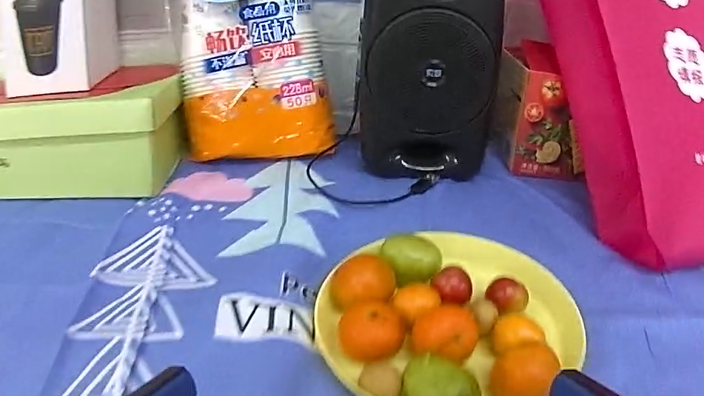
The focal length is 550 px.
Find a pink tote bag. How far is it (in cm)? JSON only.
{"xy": [675, 47], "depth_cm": 43.4}
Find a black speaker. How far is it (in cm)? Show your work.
Location: (432, 47)
Edge pixels: (361, 52), (498, 62)
Apparent span = sqrt((498 - 361)^2 + (62 - 52)^2) = 137 px
Physical span ≈ 12.3 cm
Distance from the camera = focal length * physical span / apparent span = 550 * 12.3 / 137 = 49.4 cm
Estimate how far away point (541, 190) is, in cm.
51.6
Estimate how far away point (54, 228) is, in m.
0.42
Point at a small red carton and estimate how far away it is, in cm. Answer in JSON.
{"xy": [542, 113], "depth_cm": 51.0}
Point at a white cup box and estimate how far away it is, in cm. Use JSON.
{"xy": [58, 21], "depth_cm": 41.7}
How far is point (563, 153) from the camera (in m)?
0.53
